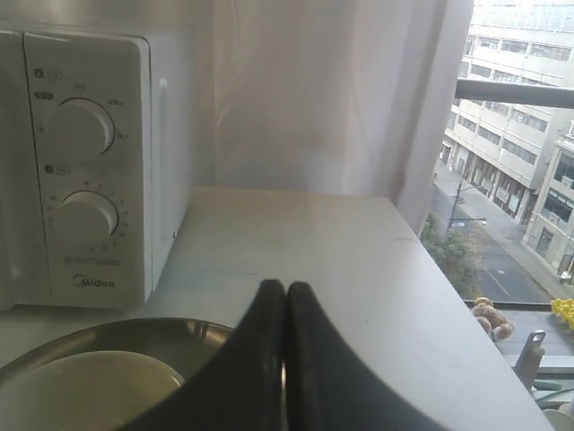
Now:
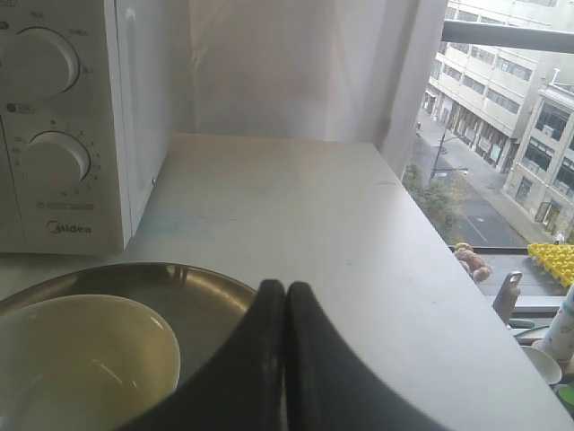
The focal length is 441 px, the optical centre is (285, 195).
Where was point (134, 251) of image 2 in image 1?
[155, 306]
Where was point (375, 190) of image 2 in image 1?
[391, 246]
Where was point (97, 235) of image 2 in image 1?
[120, 290]
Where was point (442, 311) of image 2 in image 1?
[462, 375]
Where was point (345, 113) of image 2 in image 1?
[361, 168]
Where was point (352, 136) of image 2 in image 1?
[368, 190]
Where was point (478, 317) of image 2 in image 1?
[499, 382]
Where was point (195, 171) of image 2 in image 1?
[215, 224]
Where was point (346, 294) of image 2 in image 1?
[363, 355]
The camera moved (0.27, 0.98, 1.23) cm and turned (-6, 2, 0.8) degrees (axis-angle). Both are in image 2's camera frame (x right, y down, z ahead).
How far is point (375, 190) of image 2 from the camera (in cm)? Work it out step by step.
In image 1: (391, 246)
Lens distortion: small
With the camera's turn undone = (391, 246) rotated by (6, -2, -0.8) degrees = (375, 198)
Parallax in y = 198 − 190 = 8 px, too small to triangulate
Depth by eye ≈ 55.8 cm
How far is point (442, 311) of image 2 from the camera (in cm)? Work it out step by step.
In image 1: (462, 375)
Lens distortion: small
With the camera's turn undone = (462, 375) rotated by (6, -2, -0.8) degrees = (441, 319)
Parallax in y = 319 − 311 = 8 px, too small to triangulate
Depth by eye ≈ 36.6 cm
